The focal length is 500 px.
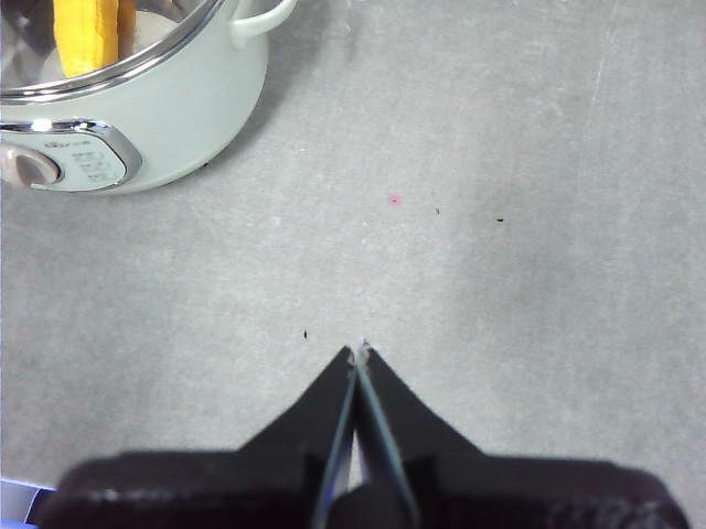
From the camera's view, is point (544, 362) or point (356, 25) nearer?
point (544, 362)

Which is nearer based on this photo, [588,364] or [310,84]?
[588,364]

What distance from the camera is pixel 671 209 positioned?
1.419 feet

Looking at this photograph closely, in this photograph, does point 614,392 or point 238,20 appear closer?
point 238,20

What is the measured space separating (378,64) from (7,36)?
11.71 inches

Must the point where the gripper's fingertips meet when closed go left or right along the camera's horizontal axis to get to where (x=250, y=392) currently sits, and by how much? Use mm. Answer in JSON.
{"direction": "left", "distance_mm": 82}

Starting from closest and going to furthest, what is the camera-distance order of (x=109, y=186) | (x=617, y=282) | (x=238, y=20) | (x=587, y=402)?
(x=238, y=20) < (x=109, y=186) < (x=587, y=402) < (x=617, y=282)

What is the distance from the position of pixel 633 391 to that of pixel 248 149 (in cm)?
36.4

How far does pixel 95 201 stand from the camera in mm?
399

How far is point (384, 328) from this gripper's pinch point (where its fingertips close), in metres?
0.263

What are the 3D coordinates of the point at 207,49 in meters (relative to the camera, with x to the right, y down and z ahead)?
(-0.095, -0.132, 0.308)

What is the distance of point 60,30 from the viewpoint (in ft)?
1.069

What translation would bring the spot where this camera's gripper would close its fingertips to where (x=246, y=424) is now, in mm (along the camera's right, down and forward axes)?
(-83, 87, 234)

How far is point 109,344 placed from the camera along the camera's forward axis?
1.203 ft

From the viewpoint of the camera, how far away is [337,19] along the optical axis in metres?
0.470

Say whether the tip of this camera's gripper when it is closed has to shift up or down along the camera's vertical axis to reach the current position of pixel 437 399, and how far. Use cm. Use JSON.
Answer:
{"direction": "down", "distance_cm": 7.2}

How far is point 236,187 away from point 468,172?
0.647 ft

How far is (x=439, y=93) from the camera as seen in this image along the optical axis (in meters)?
0.453

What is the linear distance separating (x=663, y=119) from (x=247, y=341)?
0.420 m

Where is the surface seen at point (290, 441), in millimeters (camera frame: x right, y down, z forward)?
(-12, 29, 82)

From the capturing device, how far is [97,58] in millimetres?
327

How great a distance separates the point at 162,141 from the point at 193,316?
13.0 cm

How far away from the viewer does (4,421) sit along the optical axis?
345 mm

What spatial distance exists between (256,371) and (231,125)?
0.189 m

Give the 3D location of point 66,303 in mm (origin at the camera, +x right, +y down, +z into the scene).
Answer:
(-220, 30, 373)

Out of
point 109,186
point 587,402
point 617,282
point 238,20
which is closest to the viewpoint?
point 238,20

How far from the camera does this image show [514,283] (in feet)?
1.319
